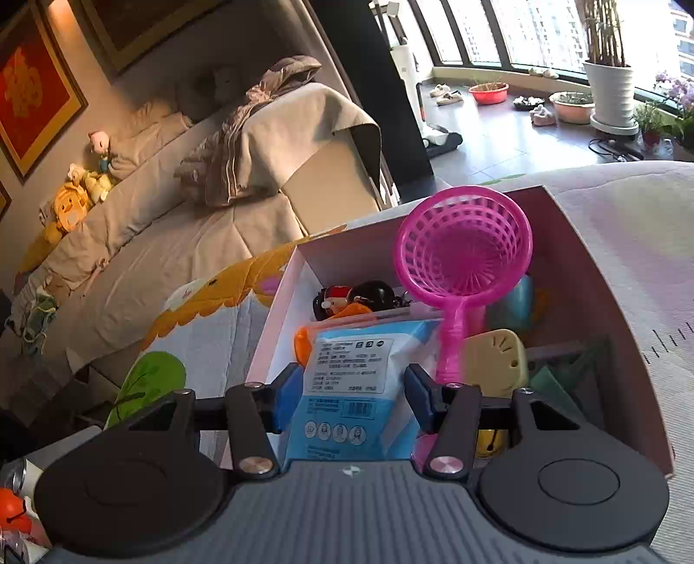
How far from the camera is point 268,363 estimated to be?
190 mm

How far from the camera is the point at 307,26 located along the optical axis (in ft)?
2.571

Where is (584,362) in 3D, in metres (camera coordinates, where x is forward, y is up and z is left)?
(0.131, -0.035, -0.120)

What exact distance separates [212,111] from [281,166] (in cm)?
78.2

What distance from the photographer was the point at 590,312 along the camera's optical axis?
0.445 ft

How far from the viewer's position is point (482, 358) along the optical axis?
0.156m

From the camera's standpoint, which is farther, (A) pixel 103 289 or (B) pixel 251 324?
(A) pixel 103 289

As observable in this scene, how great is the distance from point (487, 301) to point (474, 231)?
41 mm

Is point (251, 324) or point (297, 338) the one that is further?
point (251, 324)

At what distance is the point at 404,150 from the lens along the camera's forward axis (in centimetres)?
134.8

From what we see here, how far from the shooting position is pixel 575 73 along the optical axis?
4.719 feet

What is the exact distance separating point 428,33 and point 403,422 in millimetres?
4114

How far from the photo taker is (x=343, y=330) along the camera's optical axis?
0.190 meters

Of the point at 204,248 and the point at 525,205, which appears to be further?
the point at 204,248

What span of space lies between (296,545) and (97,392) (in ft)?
5.207

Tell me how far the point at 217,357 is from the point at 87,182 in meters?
1.686

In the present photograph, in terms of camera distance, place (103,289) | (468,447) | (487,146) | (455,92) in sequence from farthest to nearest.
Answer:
(455,92), (487,146), (103,289), (468,447)

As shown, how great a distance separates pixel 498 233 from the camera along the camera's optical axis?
0.168 meters

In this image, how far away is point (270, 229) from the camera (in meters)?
0.857

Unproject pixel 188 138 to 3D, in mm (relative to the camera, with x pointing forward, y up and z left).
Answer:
(1175, 674, 705)

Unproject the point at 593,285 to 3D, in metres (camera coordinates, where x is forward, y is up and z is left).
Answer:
(0.132, 0.004, -0.124)

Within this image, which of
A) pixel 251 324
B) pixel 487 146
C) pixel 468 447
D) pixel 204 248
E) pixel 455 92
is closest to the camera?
pixel 468 447

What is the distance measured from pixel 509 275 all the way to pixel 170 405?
6.44 inches
